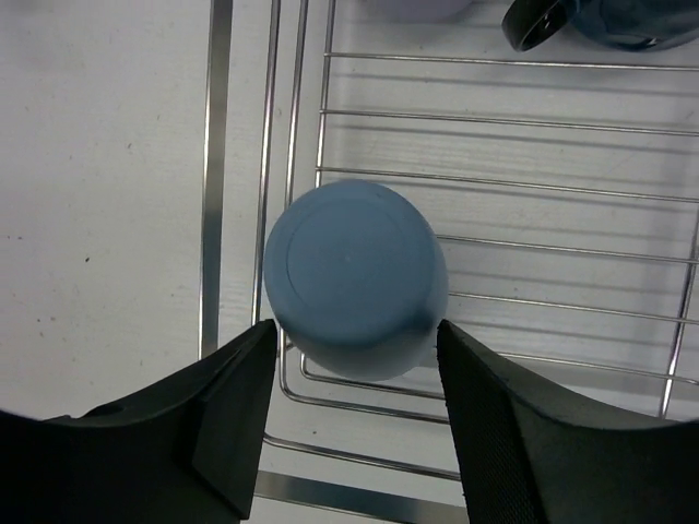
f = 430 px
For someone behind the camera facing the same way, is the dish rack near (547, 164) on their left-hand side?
no
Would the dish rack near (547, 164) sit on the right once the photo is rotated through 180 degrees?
no
